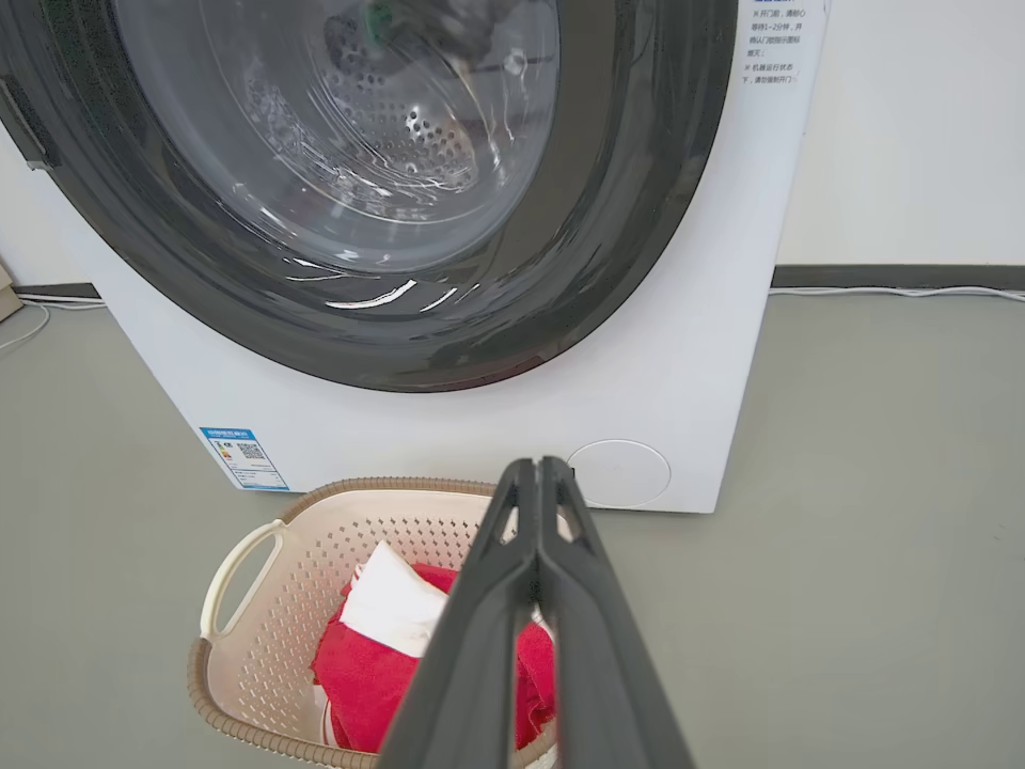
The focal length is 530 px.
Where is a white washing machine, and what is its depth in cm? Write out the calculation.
Position in the image: (430, 265)
Edge pixels: (78, 256), (774, 256)
Size in the image = 774 − 78 = 696 px
Actual size ≈ 59.6 cm
Distance = focal length × actual size / size in the image = 530 × 59.6 / 696 = 45.4 cm
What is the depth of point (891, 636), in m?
0.506
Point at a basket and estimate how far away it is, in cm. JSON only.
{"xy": [251, 676], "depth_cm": 42.6}
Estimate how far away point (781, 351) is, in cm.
85.5
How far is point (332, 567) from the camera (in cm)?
52.6
